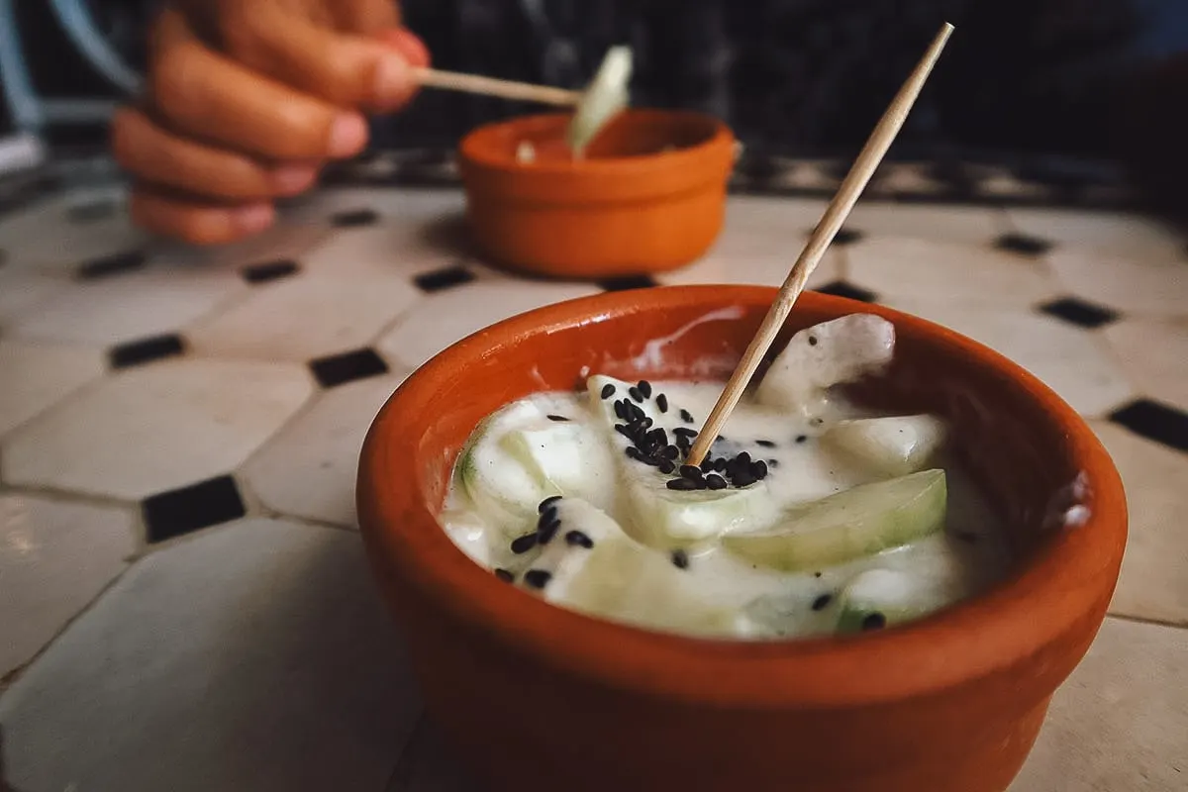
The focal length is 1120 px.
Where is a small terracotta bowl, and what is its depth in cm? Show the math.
Location: (599, 192)
Edge pixels: (468, 202), (725, 185)
Apparent size = √((725 − 468)² + (202 − 185)²) = 258 px
True size ≈ 8.4 cm
Distance = focal length × true size / apparent size = 1120 × 8.4 / 258 = 36.5 cm
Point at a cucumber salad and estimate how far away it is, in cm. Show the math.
Location: (731, 513)
Edge pixels: (450, 494), (992, 513)
Apparent size = √((992 − 450)² + (513 − 494)²) = 542 px
True size ≈ 8.3 cm
Distance = focal length × true size / apparent size = 1120 × 8.3 / 542 = 17.2 cm
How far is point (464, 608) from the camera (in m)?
0.138
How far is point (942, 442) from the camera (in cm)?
18.7
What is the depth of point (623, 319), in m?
0.208
